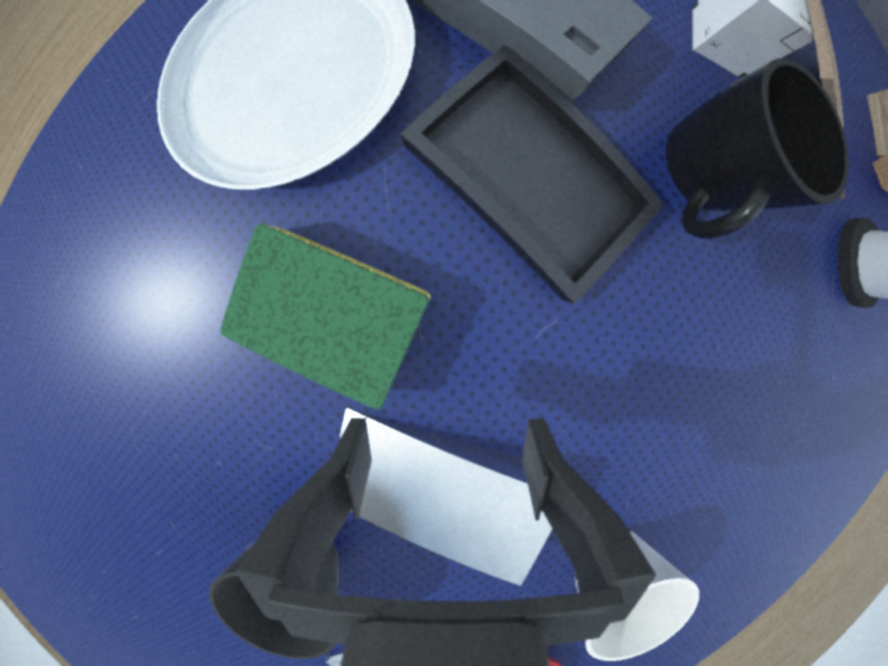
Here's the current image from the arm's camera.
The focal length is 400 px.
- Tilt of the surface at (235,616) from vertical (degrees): 11 deg
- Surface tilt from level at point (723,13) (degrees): 90 deg
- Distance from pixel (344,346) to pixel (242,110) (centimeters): 17.5 centimeters
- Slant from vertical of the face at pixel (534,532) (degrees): 71 deg
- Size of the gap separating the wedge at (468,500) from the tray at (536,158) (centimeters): 10.7 centimeters
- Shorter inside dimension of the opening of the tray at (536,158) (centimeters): 7.1 centimeters
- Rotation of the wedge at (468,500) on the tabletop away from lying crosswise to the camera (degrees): 17 deg
